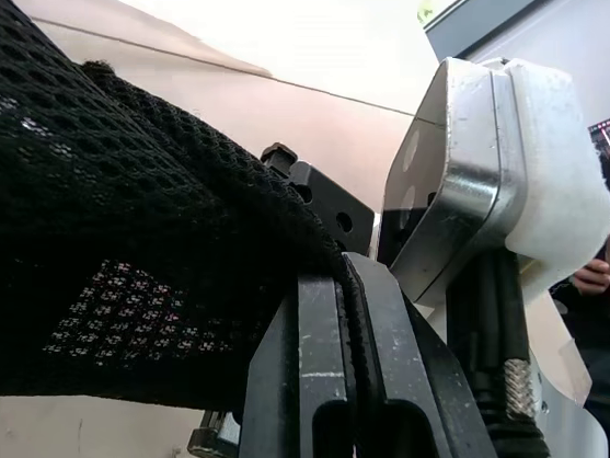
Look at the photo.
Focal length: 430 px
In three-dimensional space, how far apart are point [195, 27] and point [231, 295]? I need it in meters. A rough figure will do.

0.26 m

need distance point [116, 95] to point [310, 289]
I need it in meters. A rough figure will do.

0.05 m

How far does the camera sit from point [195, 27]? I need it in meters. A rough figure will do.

0.29 m

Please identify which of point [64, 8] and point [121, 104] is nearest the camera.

point [121, 104]

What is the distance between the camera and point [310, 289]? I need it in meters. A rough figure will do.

0.07 m

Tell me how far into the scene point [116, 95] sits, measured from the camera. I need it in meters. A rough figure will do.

0.08 m

